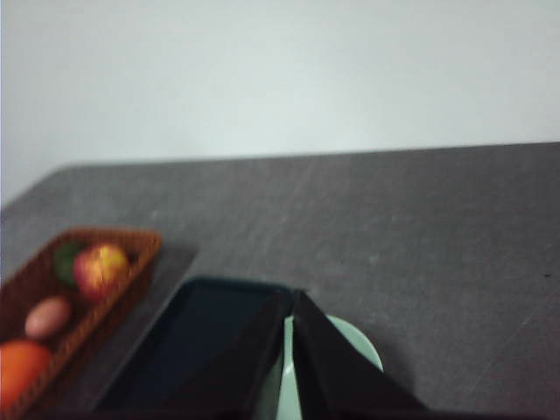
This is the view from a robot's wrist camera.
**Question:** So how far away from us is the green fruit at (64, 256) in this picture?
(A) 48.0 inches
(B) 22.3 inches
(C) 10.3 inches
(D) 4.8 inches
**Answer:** B

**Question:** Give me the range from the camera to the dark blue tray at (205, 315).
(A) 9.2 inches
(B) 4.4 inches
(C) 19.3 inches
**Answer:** C

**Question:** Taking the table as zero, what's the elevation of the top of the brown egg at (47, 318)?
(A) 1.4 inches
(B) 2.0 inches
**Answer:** B

